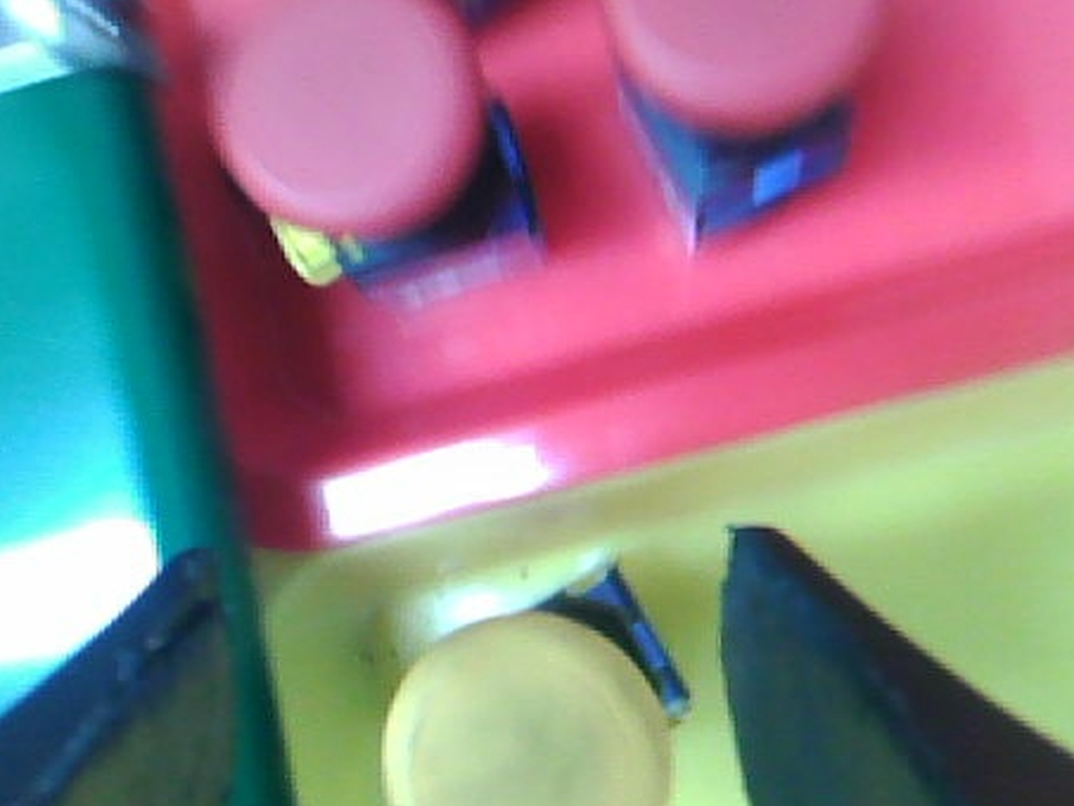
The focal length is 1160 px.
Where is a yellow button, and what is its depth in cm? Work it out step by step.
Location: (527, 743)
Opposite edges: (385, 759), (669, 759)
Apparent size = 669 − 385 = 284 px
Real size ≈ 3.8 cm
Distance = focal length × real size / apparent size = 1160 × 3.8 / 284 = 15.5 cm
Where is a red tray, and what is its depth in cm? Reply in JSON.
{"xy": [1027, 207], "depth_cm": 22.9}
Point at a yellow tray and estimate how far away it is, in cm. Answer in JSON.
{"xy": [1032, 517], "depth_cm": 22.3}
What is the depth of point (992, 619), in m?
0.222
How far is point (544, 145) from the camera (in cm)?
24.4
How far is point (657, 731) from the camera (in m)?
0.155
